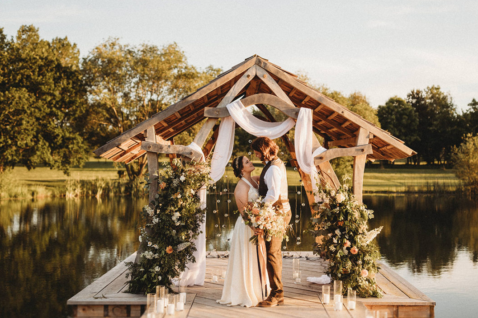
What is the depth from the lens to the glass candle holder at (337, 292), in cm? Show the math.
Edge pixels: (336, 280), (336, 300)
Real span across the line of sight ≈ 26.4 cm
Apparent span = 300 - 280 = 20 px
Focal length ≈ 510 px
Depth = focal length · real span / apparent span = 510 · 26.4 / 20 = 673.2 cm
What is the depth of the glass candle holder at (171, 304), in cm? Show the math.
Edge pixels: (171, 293), (171, 314)
Real span across the line of sight ≈ 26.0 cm
Apparent span = 314 - 293 = 21 px
Depth = focal length · real span / apparent span = 510 · 26.0 / 21 = 631.4 cm
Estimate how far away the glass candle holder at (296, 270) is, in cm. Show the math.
Edge pixels: (295, 258), (296, 279)
Real span across the line of sight ≈ 34.7 cm
Apparent span = √((296 - 295)² + (279 - 258)²) = 21 px
Depth = focal length · real span / apparent span = 510 · 34.7 / 21 = 842.7 cm
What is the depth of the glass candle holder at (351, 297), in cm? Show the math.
Edge pixels: (351, 289), (351, 309)
Real span across the line of sight ≈ 25.8 cm
Apparent span = 309 - 289 = 20 px
Depth = focal length · real span / apparent span = 510 · 25.8 / 20 = 657.9 cm
